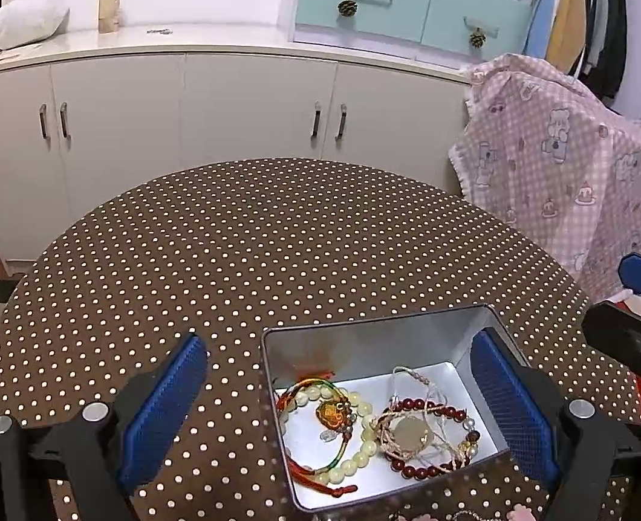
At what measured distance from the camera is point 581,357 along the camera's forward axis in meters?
0.268

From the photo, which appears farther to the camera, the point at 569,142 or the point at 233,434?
the point at 569,142

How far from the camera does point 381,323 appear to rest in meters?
0.198

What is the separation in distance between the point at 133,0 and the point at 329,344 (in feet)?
4.397

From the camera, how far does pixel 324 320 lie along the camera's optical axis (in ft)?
0.905

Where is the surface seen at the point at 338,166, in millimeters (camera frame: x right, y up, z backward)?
(23, 119, -464)

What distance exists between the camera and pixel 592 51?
2.876 ft

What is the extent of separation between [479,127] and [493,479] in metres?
0.991

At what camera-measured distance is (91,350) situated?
0.218m

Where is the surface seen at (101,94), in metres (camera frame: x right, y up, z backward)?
(-0.549, 0.396, -0.742)

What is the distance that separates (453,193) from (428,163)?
16.2cm

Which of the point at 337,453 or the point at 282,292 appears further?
the point at 282,292

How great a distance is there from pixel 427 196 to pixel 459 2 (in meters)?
0.801

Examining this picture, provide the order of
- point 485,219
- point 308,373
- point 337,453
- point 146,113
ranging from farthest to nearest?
point 146,113 > point 485,219 > point 308,373 > point 337,453

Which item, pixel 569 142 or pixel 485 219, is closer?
pixel 485 219

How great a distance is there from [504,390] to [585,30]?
1335 mm

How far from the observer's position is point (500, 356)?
0.093 meters

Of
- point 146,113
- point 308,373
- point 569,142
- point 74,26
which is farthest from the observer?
point 74,26

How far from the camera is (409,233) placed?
1.239 ft

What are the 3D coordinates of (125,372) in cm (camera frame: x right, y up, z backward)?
(-12.7, -7.4, -21.3)

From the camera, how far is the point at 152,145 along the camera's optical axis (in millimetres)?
868

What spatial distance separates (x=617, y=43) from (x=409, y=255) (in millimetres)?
1323

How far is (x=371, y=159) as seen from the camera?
3.357 ft
